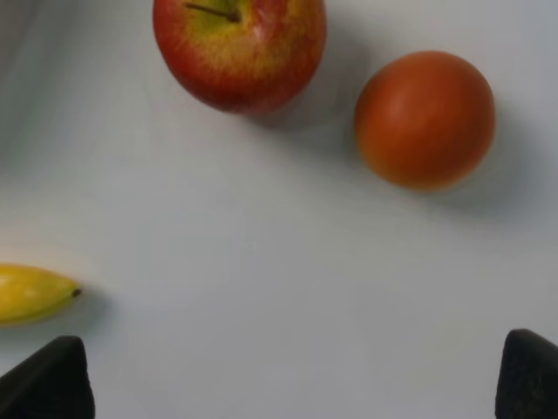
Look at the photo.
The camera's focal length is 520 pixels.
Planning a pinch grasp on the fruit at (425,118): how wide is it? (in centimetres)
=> 6.2 centimetres
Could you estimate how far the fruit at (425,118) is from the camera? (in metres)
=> 0.226 metres
